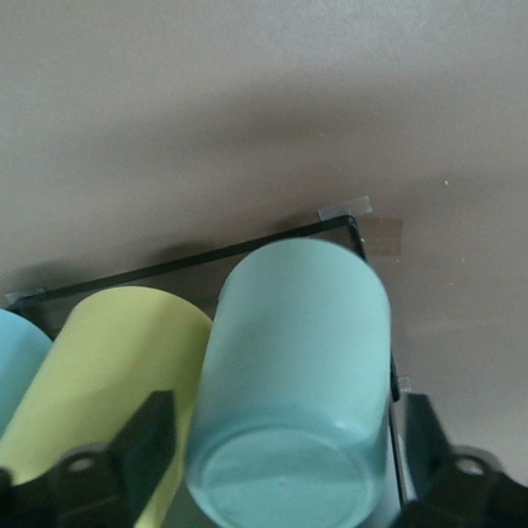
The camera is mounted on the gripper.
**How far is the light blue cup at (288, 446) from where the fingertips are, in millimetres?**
39 millimetres

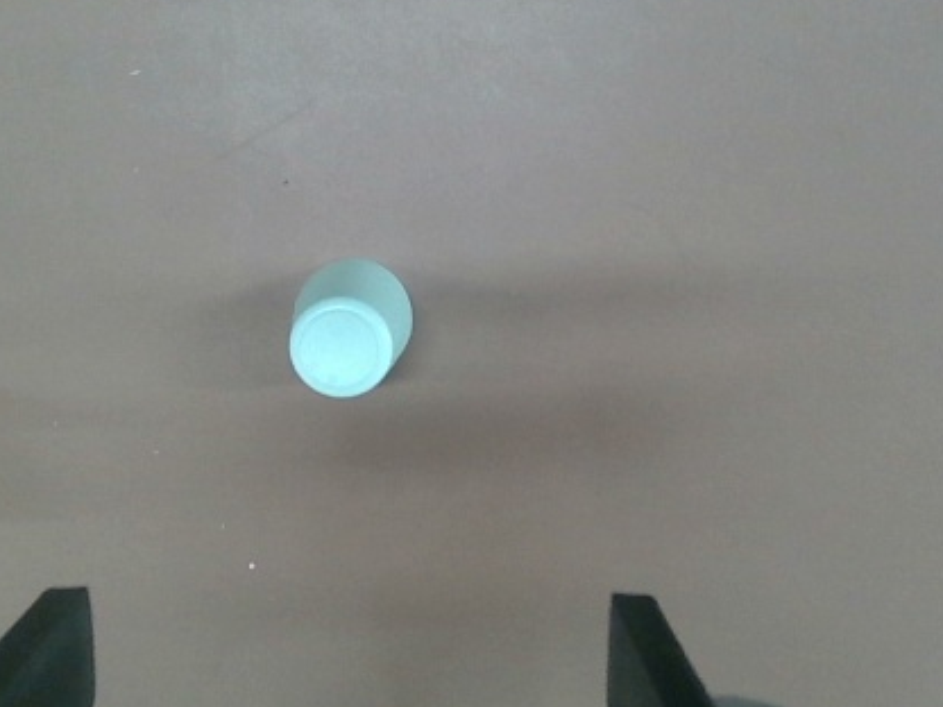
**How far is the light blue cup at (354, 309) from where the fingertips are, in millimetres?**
303 millimetres

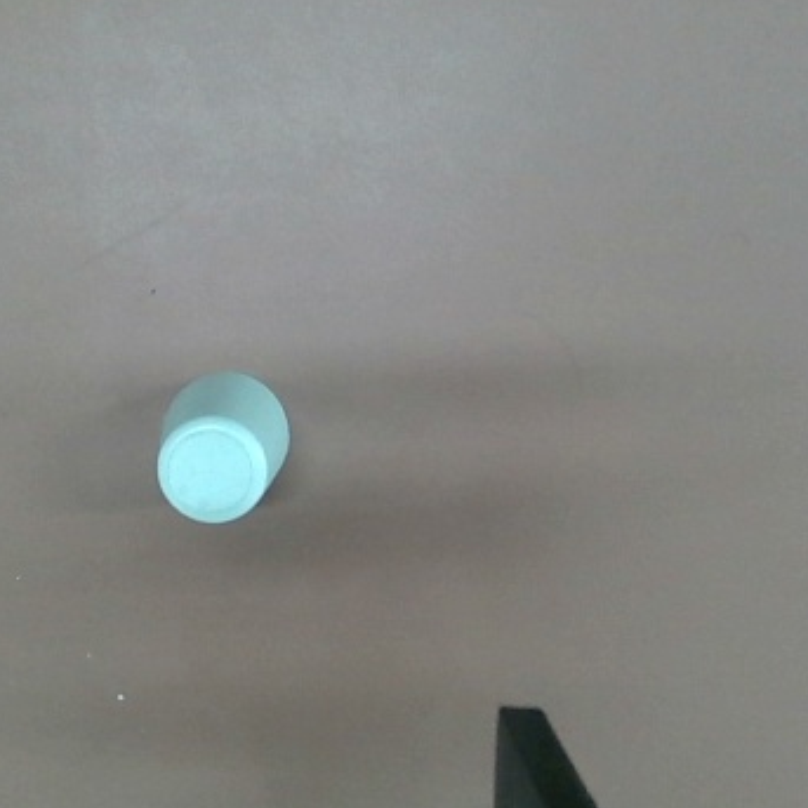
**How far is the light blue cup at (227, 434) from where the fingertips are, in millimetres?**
288 millimetres

